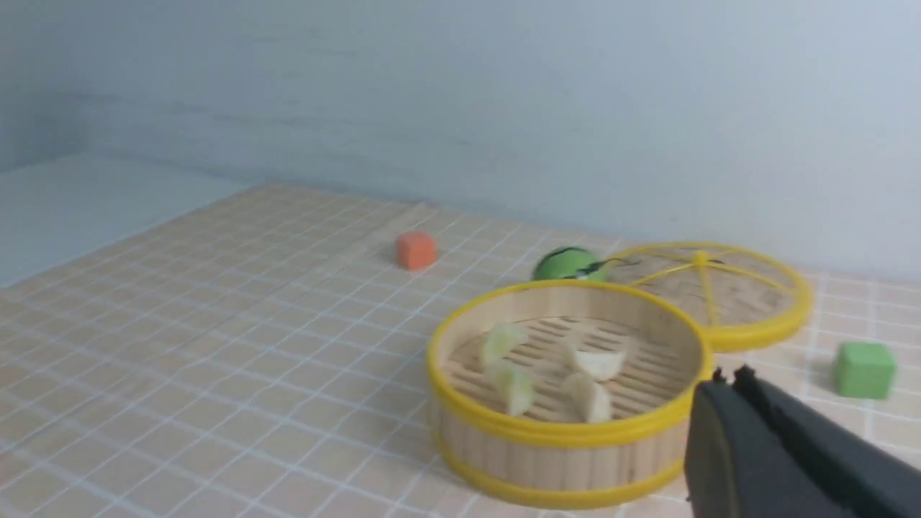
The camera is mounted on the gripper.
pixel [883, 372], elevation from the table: 0.028 m.
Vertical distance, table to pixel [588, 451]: 0.055 m.
